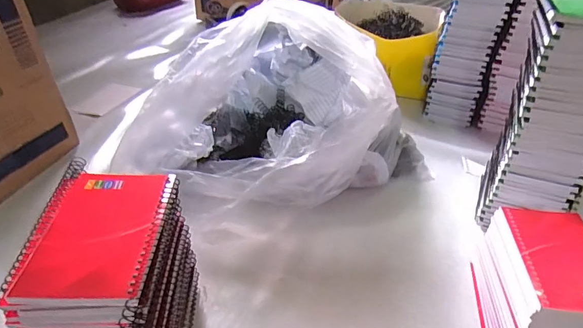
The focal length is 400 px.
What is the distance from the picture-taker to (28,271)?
270 mm

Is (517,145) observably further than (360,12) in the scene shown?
No

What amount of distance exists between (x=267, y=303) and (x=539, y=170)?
1.195 ft

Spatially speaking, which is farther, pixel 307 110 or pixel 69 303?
pixel 307 110

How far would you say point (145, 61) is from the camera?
3.222 ft

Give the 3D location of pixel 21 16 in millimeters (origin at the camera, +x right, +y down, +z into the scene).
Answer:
(-357, -193, 561)

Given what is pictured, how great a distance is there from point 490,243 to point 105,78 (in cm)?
82.3

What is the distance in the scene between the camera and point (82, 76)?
0.864 m

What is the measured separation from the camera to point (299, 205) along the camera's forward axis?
1.664 feet

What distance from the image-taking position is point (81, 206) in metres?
0.325

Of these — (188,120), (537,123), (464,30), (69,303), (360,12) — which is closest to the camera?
(69,303)

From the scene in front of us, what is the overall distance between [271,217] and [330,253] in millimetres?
96

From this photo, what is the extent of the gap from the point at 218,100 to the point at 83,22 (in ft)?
2.413

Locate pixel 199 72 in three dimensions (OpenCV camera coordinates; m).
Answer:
(-0.118, -0.117, 0.537)

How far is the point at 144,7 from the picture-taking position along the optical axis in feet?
3.998

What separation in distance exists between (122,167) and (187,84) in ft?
0.447

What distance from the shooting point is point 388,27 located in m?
0.818

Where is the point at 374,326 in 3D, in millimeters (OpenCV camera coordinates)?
(92, 181, 430)

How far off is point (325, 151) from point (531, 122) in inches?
9.38

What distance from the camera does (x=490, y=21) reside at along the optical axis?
0.676 meters

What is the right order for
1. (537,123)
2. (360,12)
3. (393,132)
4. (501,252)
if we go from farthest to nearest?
(360,12) → (393,132) → (537,123) → (501,252)

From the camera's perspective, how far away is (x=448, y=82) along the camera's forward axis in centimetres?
74.7

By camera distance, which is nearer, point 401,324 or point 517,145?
point 401,324
